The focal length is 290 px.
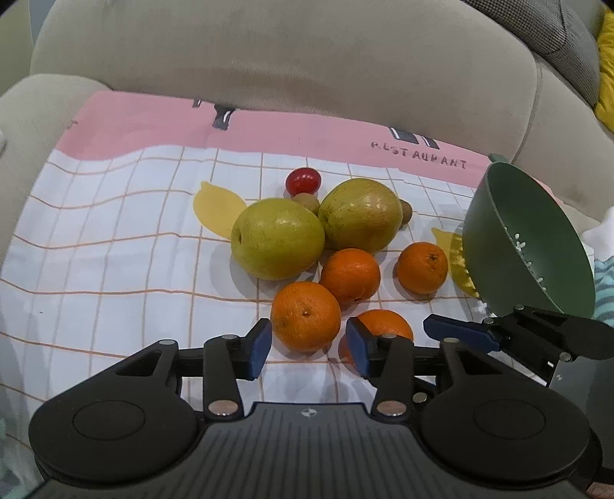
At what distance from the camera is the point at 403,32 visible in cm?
31.6

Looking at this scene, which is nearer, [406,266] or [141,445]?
[141,445]

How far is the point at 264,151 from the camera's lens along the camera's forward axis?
0.298 metres

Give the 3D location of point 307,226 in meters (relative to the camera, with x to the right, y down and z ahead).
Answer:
(-0.001, -0.019, 0.194)

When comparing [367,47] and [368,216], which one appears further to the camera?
[367,47]

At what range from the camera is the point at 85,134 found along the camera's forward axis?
0.847 ft

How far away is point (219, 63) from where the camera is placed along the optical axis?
1.066 feet

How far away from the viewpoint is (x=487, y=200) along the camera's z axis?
0.681ft

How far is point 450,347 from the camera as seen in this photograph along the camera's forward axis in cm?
8.9

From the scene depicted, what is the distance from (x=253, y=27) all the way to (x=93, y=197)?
302 millimetres

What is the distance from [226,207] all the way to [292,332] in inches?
5.10

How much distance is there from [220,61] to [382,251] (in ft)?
1.111

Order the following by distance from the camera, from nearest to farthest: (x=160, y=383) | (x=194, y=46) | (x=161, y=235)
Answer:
1. (x=160, y=383)
2. (x=161, y=235)
3. (x=194, y=46)

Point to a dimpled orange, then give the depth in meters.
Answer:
[306, 316], 0.171 meters

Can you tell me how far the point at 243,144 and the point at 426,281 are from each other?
235 millimetres

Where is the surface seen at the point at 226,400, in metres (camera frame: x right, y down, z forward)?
(-0.021, 0.037, 0.063)

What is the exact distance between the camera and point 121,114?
0.292m

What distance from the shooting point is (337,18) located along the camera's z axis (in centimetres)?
30.1
